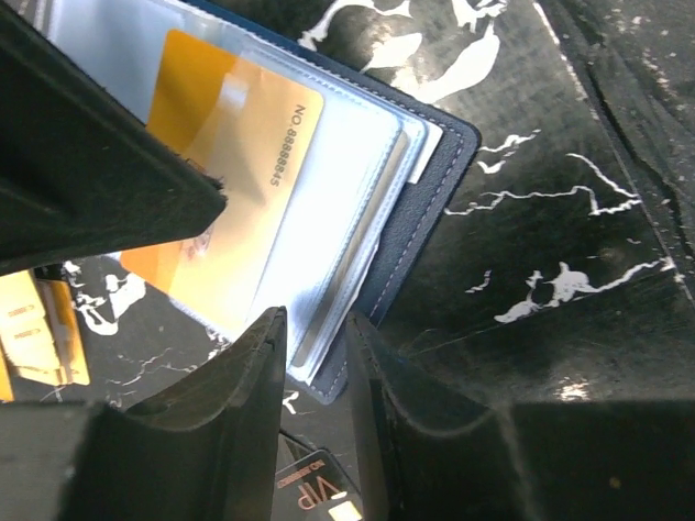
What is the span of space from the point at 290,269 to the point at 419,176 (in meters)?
0.049

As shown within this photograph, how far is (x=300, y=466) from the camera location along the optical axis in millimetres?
183

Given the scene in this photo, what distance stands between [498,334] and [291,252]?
2.61 inches

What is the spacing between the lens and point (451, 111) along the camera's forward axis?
130 millimetres

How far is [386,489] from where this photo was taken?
66 mm

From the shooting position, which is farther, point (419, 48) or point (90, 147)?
point (419, 48)

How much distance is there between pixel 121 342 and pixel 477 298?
158 millimetres

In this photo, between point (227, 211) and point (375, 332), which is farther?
point (227, 211)

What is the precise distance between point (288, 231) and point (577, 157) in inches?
3.19

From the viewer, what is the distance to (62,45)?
0.537 ft

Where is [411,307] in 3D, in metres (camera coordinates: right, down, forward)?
(0.020, 0.015, 0.149)

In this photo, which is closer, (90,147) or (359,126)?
(90,147)

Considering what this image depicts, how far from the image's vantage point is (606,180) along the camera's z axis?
121 millimetres

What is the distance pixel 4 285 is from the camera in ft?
0.695

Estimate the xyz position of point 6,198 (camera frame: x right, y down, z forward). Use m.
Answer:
(-0.063, -0.012, 0.084)

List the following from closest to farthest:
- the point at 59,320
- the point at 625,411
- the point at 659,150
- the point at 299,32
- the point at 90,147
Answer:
the point at 625,411 → the point at 90,147 → the point at 659,150 → the point at 299,32 → the point at 59,320

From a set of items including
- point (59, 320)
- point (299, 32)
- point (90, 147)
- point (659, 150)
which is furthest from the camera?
point (59, 320)

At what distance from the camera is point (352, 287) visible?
0.146 meters

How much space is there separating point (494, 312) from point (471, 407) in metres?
0.067

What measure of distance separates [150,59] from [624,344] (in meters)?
0.161

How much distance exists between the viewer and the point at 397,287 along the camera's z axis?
0.146 meters

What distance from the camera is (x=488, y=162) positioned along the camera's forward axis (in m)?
0.130

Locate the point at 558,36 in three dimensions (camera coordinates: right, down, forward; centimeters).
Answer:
(5.1, -5.4, 11.7)
